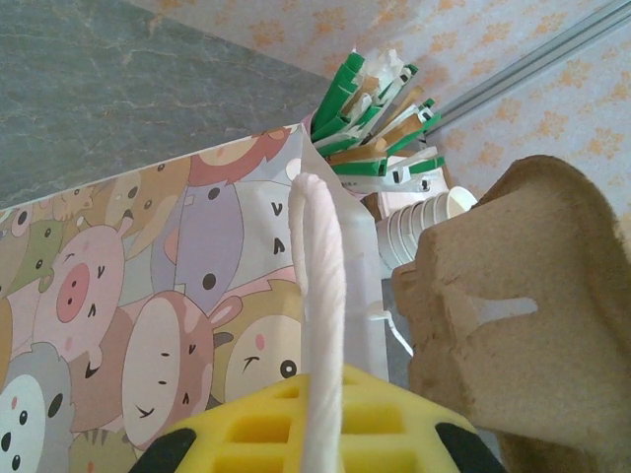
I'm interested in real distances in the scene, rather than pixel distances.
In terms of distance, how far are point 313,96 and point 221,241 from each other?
55.3cm

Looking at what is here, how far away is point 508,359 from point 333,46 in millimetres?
618

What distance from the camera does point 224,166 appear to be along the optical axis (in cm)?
16.5

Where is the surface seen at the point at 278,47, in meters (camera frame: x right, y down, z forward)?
(-0.050, -0.294, 0.598)

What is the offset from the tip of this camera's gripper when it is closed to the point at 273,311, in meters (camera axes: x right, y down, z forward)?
(-0.014, -0.010, 0.038)

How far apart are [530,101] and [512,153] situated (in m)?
0.103

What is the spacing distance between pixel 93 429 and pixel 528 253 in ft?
0.559

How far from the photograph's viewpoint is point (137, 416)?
0.466ft

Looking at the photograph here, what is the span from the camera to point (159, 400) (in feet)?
0.458

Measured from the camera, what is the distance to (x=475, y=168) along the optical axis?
852mm

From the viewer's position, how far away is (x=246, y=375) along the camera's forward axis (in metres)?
0.126

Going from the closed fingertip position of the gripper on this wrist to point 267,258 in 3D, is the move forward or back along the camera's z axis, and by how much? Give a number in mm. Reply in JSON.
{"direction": "forward", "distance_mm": 46}

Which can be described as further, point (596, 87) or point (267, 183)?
point (596, 87)

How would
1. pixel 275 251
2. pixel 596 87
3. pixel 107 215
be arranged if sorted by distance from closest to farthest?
pixel 275 251 → pixel 107 215 → pixel 596 87

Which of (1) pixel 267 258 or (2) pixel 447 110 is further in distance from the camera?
(2) pixel 447 110

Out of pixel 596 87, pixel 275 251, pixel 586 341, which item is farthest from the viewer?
pixel 596 87

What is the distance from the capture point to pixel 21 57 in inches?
14.66

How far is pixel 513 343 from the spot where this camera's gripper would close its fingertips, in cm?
5.8

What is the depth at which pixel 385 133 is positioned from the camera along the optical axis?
1.146 feet

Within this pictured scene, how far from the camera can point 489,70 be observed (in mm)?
774

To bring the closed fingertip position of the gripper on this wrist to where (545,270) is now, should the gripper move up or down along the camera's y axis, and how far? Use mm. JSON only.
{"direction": "up", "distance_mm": 25}

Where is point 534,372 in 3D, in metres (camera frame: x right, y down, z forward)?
(0.061, 0.037, 0.104)

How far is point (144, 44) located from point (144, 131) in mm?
121

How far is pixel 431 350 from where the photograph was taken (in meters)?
0.129

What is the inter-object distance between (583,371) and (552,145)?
77.9 centimetres

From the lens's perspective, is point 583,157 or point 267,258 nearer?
point 267,258

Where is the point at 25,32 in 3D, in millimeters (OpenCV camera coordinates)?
(-284, -204, 382)
